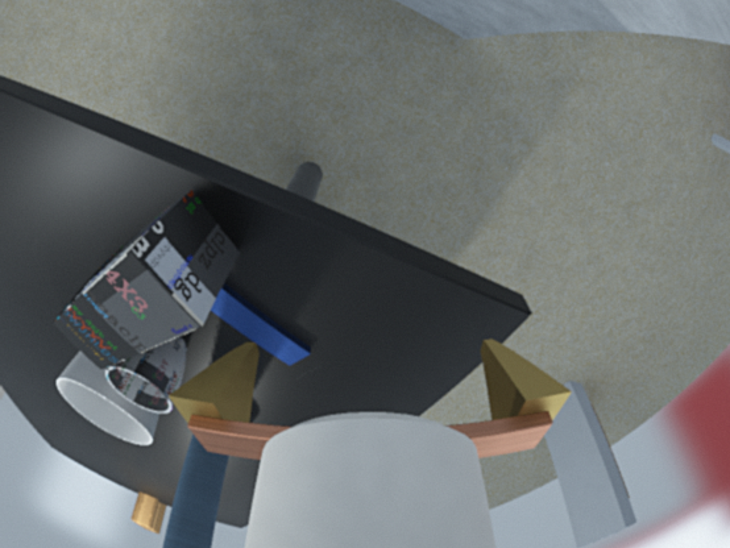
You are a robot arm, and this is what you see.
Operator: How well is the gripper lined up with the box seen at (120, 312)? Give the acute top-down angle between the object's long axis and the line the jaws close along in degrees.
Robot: 27
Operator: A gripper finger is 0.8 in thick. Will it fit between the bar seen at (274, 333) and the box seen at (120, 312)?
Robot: no
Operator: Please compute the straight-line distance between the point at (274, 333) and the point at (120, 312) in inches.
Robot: 5.2
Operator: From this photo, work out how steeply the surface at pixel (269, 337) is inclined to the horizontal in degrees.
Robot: 0
